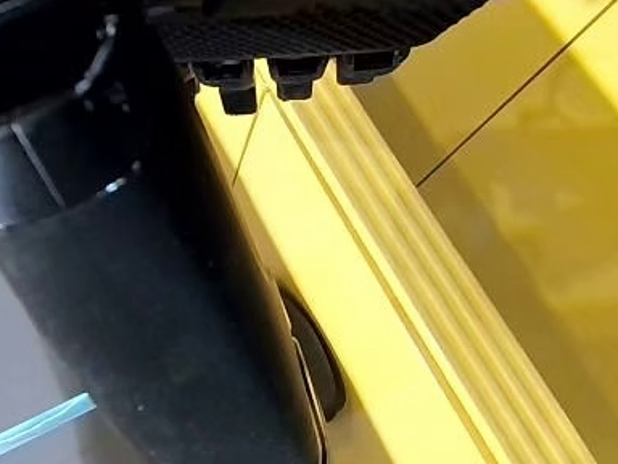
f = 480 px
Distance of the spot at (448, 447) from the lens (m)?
0.294 metres
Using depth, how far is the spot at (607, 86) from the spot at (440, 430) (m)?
0.436 metres
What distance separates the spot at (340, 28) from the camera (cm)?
7.1 centimetres
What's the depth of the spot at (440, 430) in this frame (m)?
0.294 metres
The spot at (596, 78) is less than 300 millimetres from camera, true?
no
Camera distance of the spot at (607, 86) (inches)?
21.6 inches
